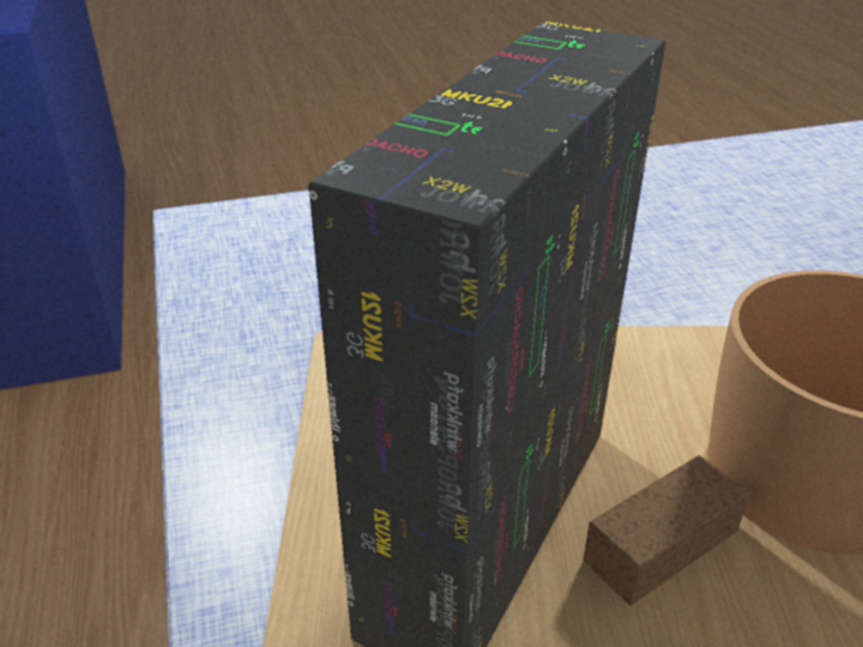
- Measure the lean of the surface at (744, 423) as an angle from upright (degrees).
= 3
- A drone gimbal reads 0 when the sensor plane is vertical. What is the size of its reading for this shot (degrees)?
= 36
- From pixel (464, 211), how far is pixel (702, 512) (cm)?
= 27.4
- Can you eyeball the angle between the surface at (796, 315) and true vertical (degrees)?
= 3
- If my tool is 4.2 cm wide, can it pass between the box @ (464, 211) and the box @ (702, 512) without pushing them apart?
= nope
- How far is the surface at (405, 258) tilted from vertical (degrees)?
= 0
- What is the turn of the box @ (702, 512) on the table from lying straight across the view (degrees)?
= 35
